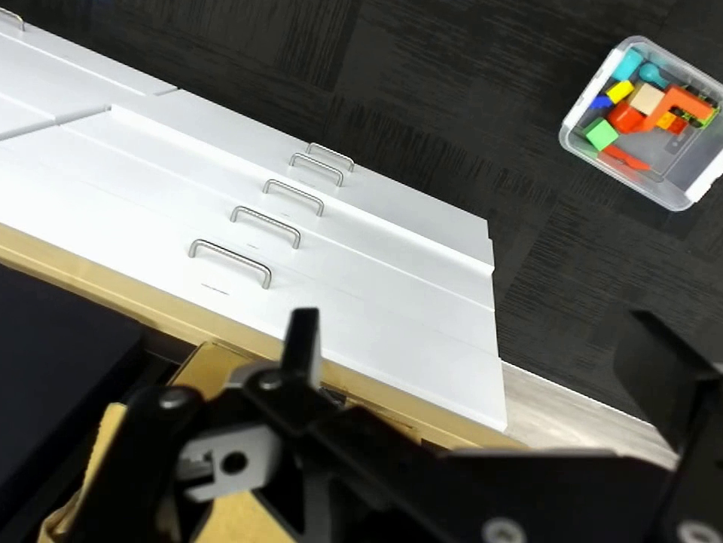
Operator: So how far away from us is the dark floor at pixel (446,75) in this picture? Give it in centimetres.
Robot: 131.3
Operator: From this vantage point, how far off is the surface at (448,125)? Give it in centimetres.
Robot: 136.4
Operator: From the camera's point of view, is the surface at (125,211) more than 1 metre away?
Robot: Nope.
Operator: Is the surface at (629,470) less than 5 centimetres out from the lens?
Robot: Nope.
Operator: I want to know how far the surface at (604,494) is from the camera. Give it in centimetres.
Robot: 8.7
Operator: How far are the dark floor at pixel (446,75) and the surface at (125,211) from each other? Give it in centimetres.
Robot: 85.7
